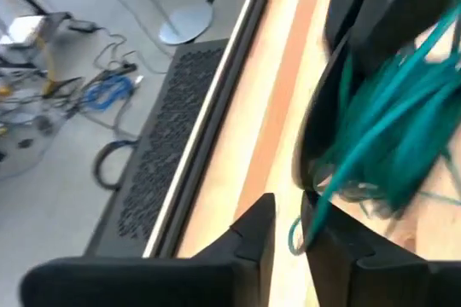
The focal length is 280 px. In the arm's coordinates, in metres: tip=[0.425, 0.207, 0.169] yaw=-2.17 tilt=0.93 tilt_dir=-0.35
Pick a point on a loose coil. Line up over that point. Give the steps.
Loose coil: pixel (400, 128)
Where the gripper would land: (336, 269)
Gap right in the image: about 0.041 m
Gap up in the image: about 0.010 m
Image right, in the arm's axes = (cos(yaw), sin(yaw)) = (cos(-2.17), sin(-2.17)) = (-0.564, -0.826)
Image up, in the arm's axes = (-sin(yaw), cos(yaw)) = (0.826, -0.564)
Move = gap right * image right + gap up * image up = 0.041 * (-0.564, -0.826) + 0.010 * (0.826, -0.564) = (-0.015, -0.040) m
New position = tip + move = (0.425, 0.207) + (-0.015, -0.040) = (0.410, 0.167) m
Length of the move = sqrt((-0.015)^2 + (-0.040)^2) = 0.043 m
Lined up already (within 0.02 m)? 0.043 >= 0.02, so no
